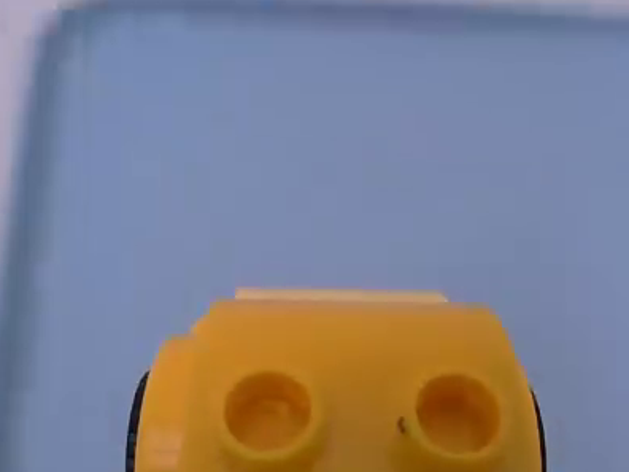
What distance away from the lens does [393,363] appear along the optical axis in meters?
0.07

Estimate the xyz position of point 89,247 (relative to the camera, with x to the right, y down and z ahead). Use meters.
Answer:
(-0.068, 0.004, 0.191)

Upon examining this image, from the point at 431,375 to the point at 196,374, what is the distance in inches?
1.10

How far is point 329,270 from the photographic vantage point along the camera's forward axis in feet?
0.64

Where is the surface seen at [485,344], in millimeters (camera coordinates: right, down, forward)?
(22, 14, 78)

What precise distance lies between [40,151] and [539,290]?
0.553 ft

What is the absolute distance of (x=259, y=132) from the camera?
0.22 metres

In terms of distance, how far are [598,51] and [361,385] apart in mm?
236

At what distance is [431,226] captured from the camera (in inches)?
8.20

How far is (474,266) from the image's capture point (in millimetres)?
202

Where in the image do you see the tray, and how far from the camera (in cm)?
[370, 162], 21.9 cm

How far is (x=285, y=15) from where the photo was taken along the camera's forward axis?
0.818 feet

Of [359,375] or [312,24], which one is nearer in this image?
[359,375]

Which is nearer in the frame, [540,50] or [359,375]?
[359,375]

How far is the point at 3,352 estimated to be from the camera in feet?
0.57

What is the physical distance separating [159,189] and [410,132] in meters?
0.09

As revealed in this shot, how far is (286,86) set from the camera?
0.764ft

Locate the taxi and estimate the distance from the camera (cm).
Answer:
[359,466], 6.8 cm

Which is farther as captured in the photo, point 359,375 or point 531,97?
point 531,97
